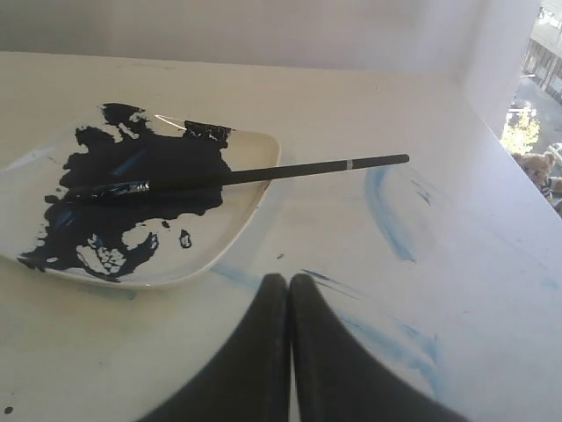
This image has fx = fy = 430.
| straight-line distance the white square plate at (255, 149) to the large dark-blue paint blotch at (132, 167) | 12.9 centimeters. |
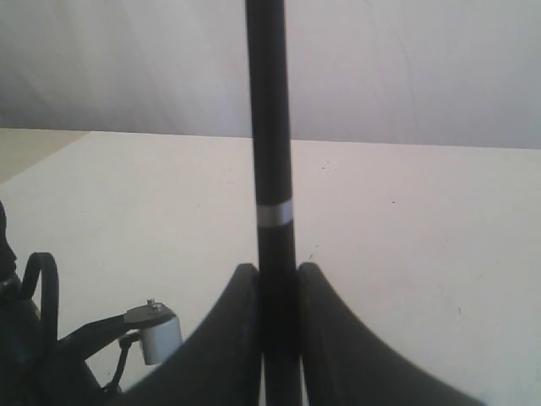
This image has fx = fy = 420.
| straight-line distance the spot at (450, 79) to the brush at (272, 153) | 58.8 centimeters. |
